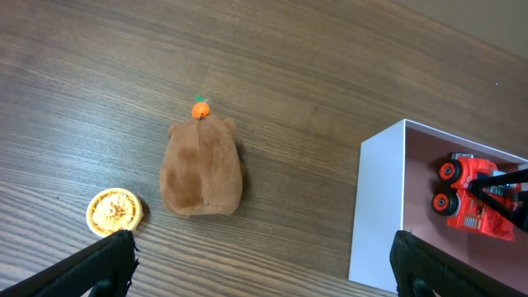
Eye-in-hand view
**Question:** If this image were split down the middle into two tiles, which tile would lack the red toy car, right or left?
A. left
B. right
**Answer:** A. left

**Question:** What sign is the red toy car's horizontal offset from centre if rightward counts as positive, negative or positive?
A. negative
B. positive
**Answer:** B. positive

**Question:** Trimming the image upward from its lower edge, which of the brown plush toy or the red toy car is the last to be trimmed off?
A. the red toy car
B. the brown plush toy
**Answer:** B. the brown plush toy

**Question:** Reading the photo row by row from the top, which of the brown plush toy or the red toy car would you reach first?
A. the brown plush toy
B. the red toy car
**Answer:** A. the brown plush toy

